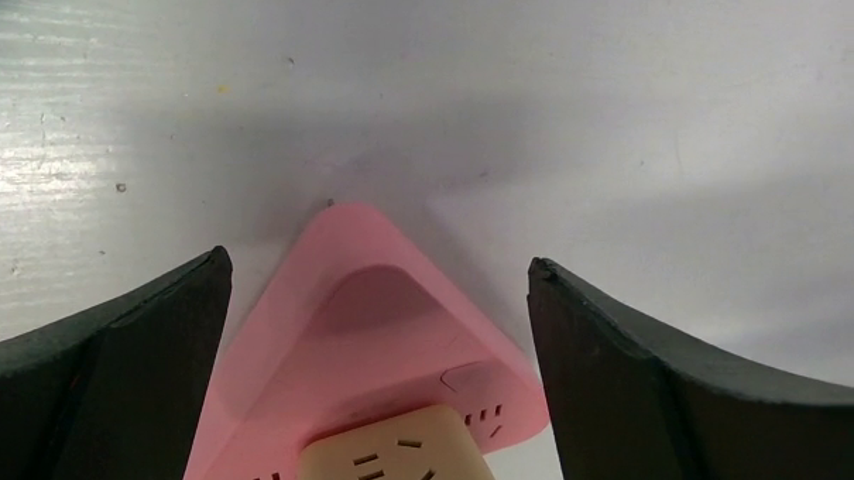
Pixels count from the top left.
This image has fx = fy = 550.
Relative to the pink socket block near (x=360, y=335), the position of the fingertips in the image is higher.
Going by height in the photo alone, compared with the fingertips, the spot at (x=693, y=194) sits higher.
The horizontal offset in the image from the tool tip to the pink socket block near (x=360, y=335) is 0.6 cm left.
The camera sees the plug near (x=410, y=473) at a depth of 16.4 cm.
